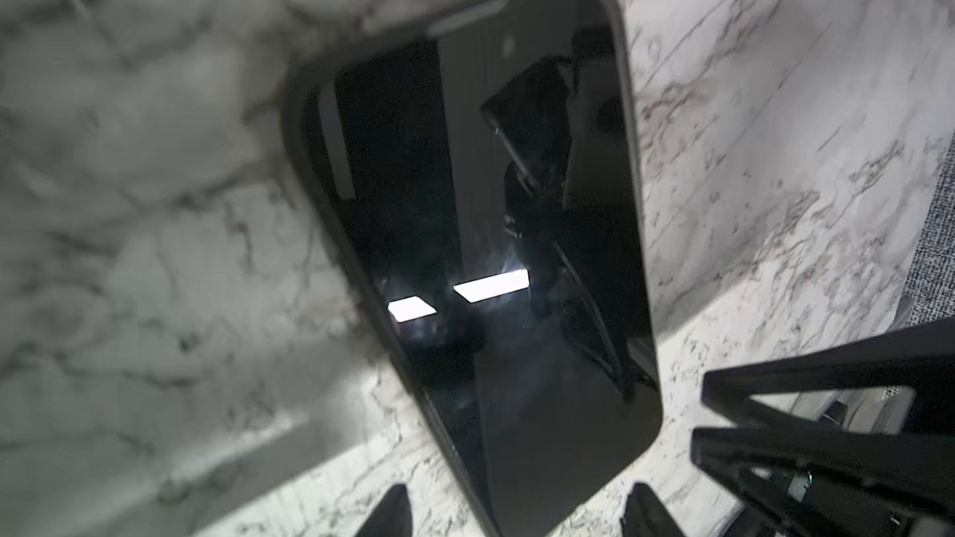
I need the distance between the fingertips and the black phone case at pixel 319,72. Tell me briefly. My estimate: 8.9 centimetres.
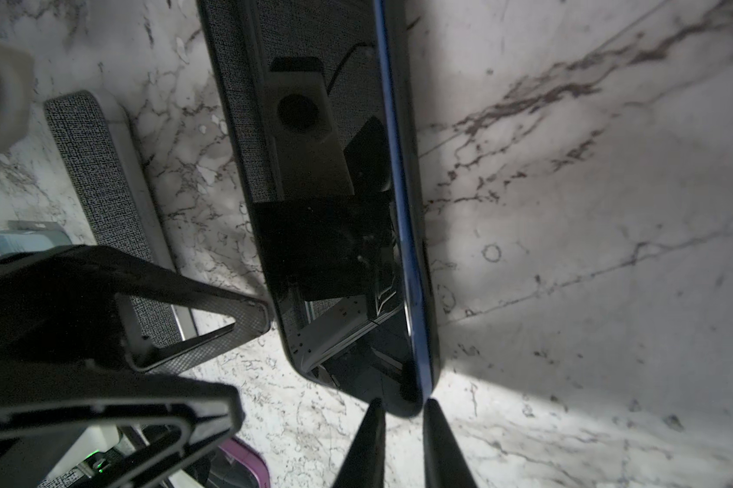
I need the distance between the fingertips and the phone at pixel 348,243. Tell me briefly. My estimate: 5.7 centimetres.
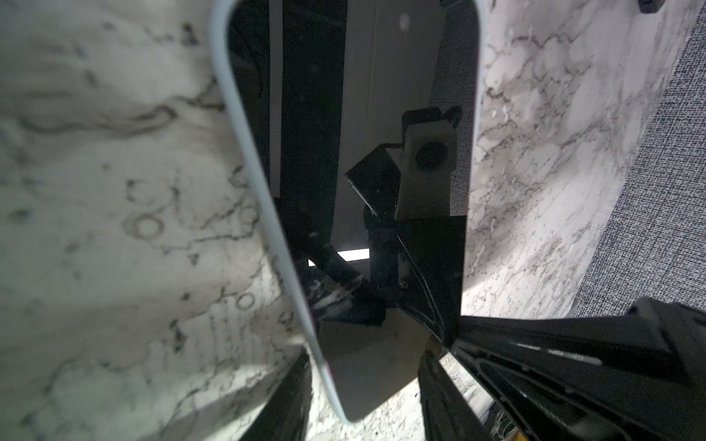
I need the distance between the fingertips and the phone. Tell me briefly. My estimate: 5.1 centimetres.
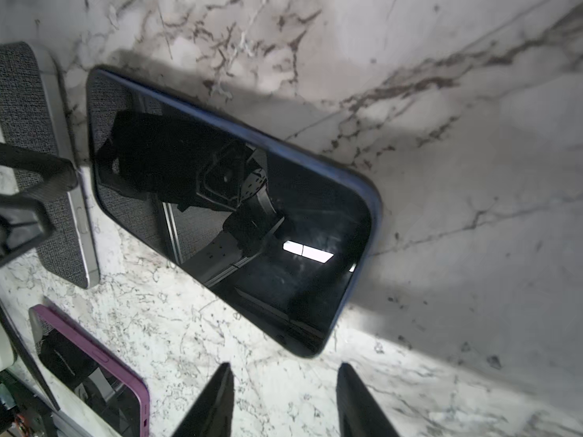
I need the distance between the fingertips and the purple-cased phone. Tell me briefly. My estimate: 24.6 centimetres.
